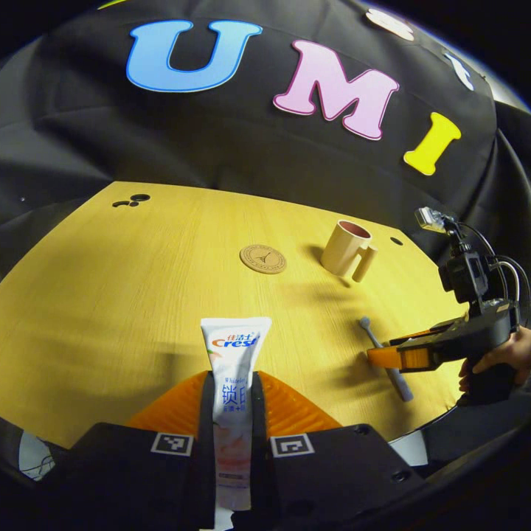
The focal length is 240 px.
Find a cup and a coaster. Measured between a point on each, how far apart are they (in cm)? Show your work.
Cup: at (349, 245), depth: about 40.6 cm
Coaster: at (261, 257), depth: about 44.6 cm
Gap across the image: about 16.8 cm
Depth gap = 44.6 - 40.6 = 4.0 cm
Straight-line distance = sqrt(gap across the image^2 + depth gap^2) = sqrt(16.8^2 + 4.0^2) = 17.3 cm
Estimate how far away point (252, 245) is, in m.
0.475
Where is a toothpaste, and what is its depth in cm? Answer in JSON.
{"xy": [234, 336], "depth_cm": 13.2}
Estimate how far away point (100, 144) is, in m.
0.484
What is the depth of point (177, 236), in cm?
45.4
